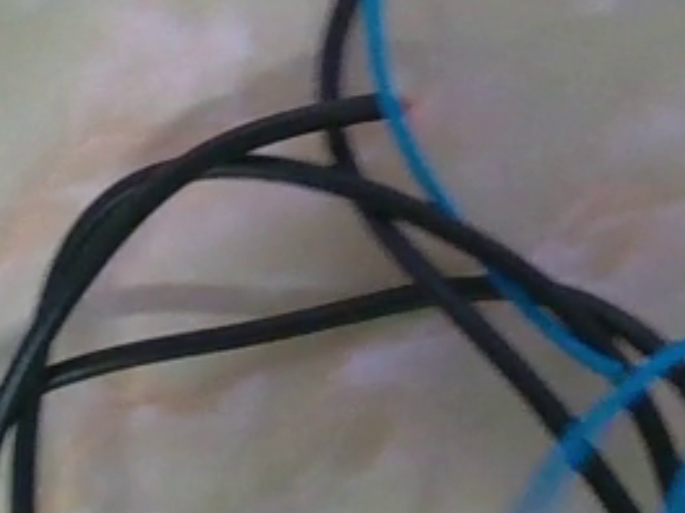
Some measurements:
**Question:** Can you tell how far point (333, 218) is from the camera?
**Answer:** Estimated at 132 mm.

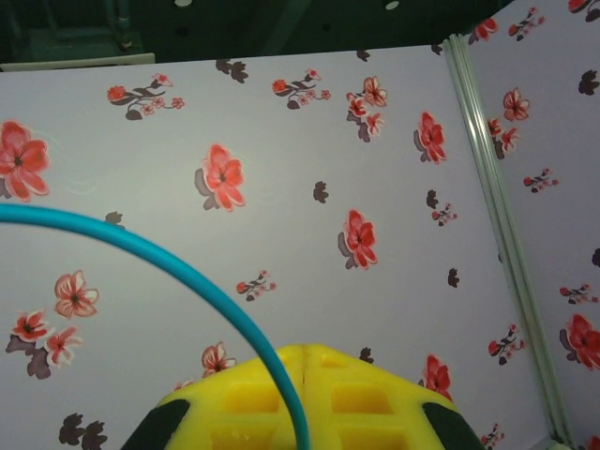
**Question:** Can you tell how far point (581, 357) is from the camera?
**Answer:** Estimated at 769 mm.

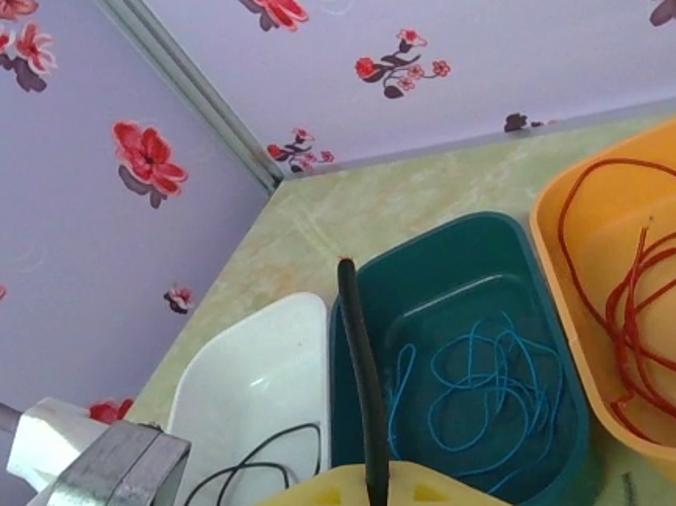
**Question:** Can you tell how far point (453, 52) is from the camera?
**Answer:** Estimated at 627 mm.

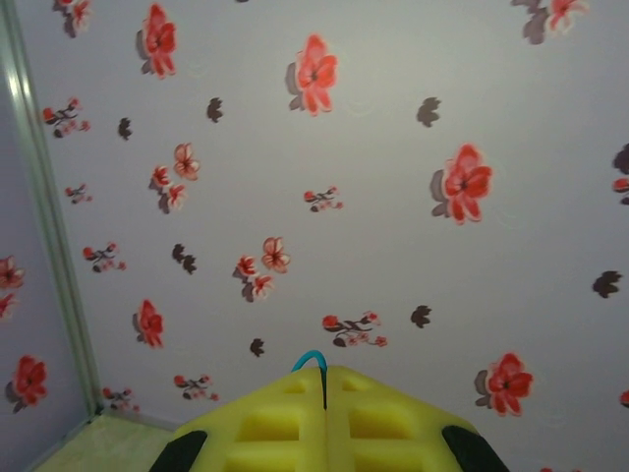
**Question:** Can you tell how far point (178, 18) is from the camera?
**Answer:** Estimated at 647 mm.

